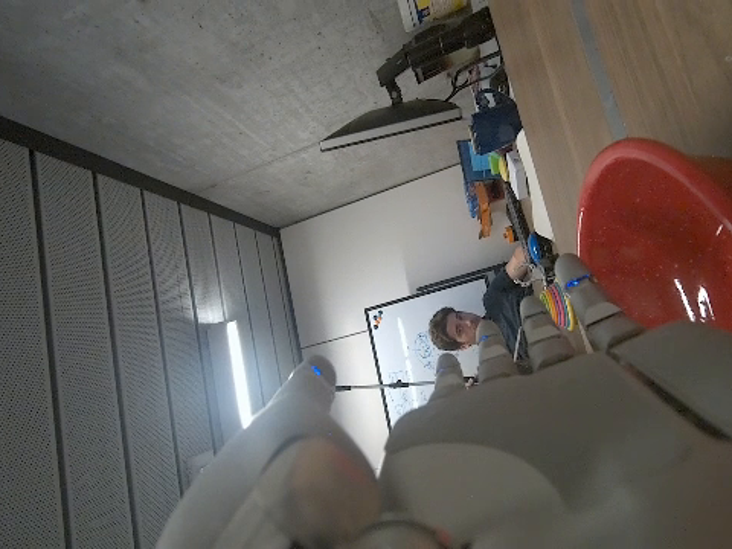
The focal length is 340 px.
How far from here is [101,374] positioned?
1398 mm

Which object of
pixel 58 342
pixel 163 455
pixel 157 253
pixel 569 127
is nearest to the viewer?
pixel 569 127

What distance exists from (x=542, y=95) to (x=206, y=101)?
1379mm

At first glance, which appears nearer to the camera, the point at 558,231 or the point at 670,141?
the point at 670,141

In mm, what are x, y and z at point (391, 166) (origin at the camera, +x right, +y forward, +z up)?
(175, 2148, 617)

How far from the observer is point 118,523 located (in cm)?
131.8

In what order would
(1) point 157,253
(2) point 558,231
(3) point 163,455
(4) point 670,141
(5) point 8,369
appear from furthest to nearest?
(1) point 157,253
(3) point 163,455
(5) point 8,369
(2) point 558,231
(4) point 670,141

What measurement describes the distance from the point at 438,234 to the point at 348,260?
0.68 m

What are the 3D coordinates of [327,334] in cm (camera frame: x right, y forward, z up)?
(-26.5, 251.1, -41.0)

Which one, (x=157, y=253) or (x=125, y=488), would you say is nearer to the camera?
(x=125, y=488)

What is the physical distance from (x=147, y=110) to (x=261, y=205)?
888 mm

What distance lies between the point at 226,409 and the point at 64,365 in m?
0.69

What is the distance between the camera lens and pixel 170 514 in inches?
58.47

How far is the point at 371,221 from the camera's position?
246.6cm

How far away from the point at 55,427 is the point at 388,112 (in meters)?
1.42

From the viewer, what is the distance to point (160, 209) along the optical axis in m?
1.81

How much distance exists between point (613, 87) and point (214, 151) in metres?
1.76

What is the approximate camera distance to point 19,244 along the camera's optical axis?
1.28m

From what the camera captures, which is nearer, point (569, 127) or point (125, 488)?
point (569, 127)

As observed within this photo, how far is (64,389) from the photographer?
1.28m

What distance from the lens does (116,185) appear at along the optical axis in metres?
1.63

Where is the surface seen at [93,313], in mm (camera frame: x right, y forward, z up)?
(-1019, 1426, -141)

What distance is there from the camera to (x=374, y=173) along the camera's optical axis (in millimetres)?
2185
